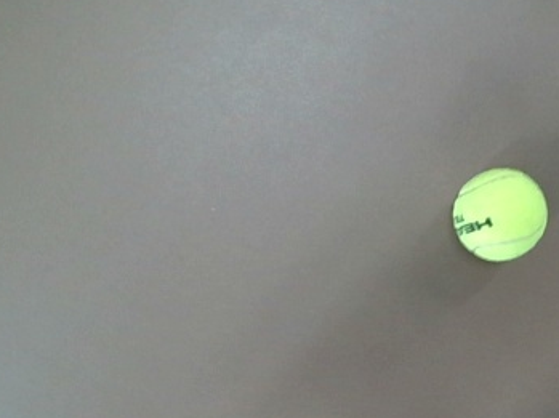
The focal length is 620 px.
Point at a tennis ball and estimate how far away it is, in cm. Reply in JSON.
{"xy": [500, 210], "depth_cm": 41.3}
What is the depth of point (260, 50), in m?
0.447
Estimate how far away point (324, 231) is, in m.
0.474
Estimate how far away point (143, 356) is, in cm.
49.1
